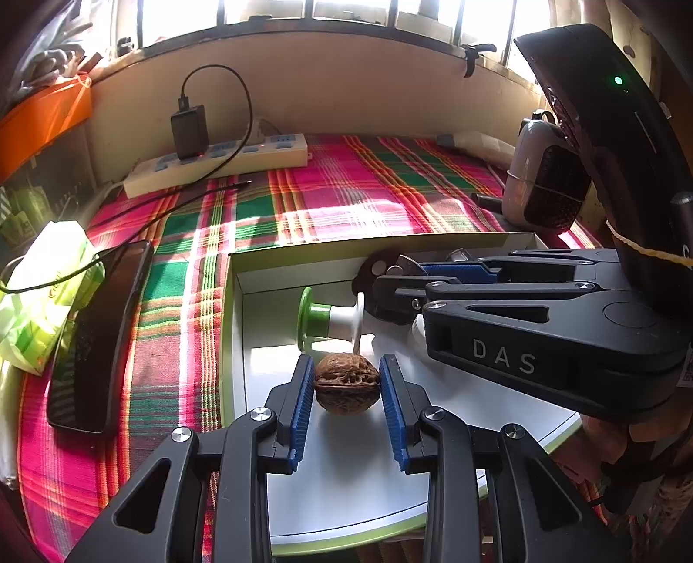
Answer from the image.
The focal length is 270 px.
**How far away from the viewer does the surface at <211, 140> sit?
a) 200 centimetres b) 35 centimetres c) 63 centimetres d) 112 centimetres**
b) 35 centimetres

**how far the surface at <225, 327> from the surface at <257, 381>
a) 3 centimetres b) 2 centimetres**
a) 3 centimetres

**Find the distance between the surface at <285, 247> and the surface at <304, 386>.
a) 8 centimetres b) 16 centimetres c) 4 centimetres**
a) 8 centimetres

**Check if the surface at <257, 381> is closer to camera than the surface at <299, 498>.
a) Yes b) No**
b) No

